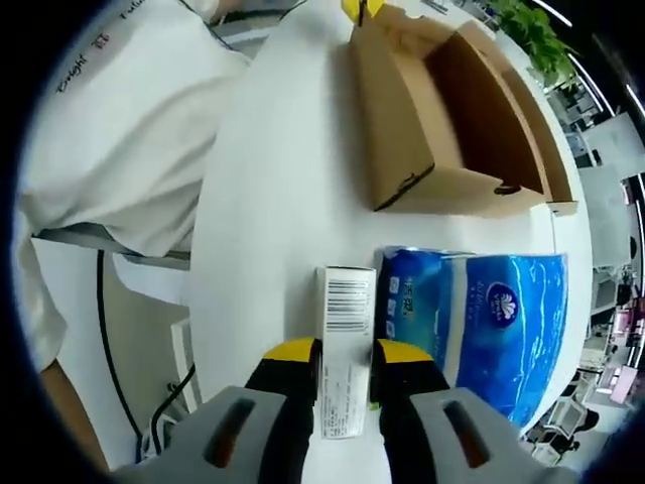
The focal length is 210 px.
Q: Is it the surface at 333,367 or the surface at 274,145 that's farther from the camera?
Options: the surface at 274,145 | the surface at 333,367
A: the surface at 274,145
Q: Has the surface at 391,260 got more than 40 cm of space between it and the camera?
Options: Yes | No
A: No
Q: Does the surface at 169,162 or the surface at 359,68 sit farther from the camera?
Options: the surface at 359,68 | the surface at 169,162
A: the surface at 359,68
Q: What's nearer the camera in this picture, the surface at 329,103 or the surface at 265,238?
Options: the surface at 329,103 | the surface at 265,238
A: the surface at 265,238
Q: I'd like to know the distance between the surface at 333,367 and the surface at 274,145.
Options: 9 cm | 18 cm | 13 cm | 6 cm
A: 18 cm
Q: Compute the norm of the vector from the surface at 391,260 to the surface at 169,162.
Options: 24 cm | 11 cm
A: 24 cm
